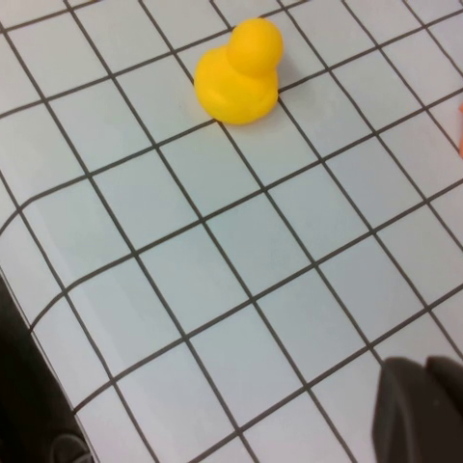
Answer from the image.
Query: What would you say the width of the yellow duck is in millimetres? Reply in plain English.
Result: To grasp the yellow duck, the gripper must open about 43 millimetres.
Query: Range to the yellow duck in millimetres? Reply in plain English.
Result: Measured from the camera, the yellow duck is 307 millimetres away.
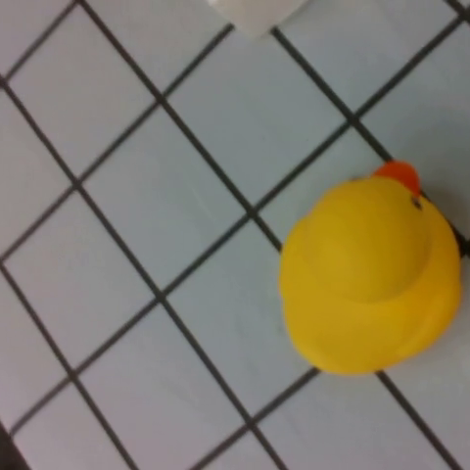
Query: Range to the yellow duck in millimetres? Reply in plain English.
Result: Measured from the camera, the yellow duck is 130 millimetres away.
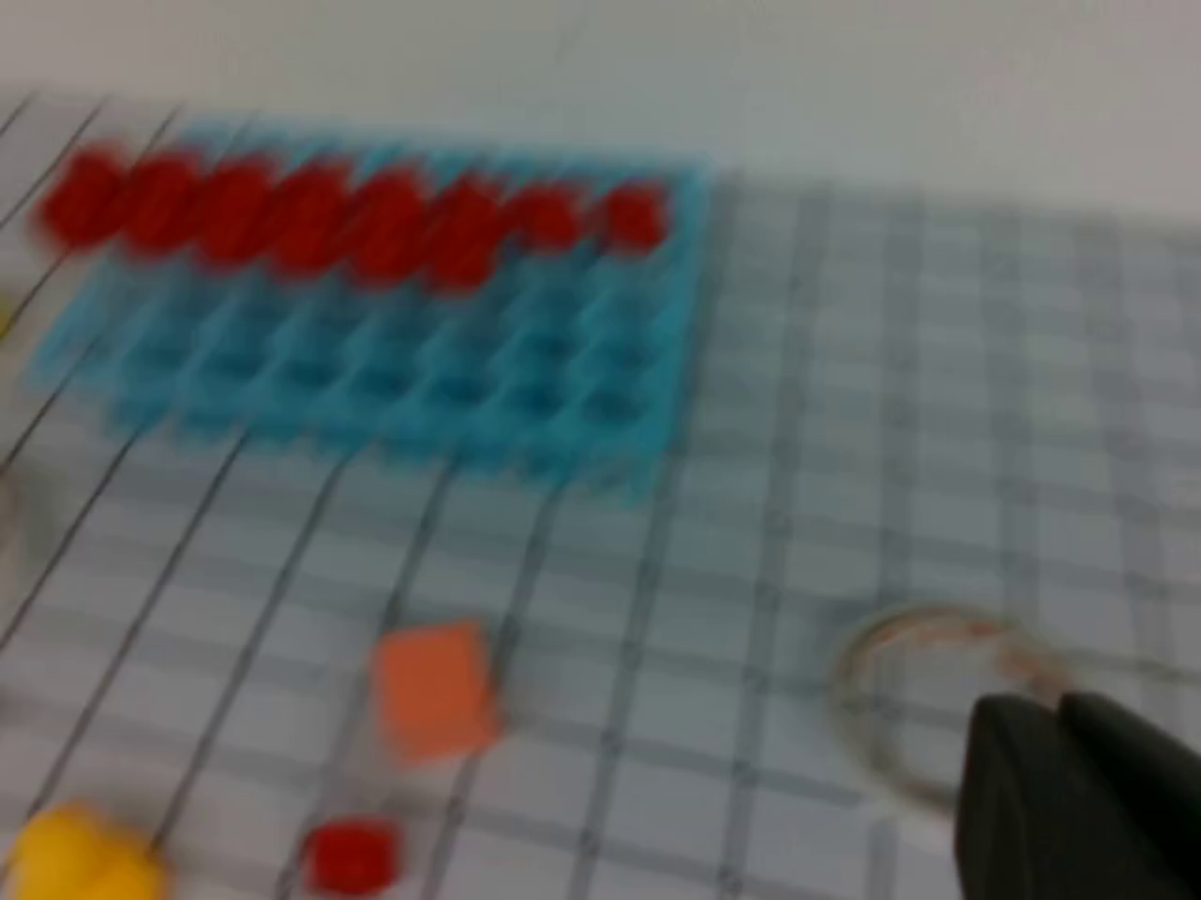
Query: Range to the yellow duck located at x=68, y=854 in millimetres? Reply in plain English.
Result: Measured from the camera, the yellow duck located at x=68, y=854 is 357 millimetres away.
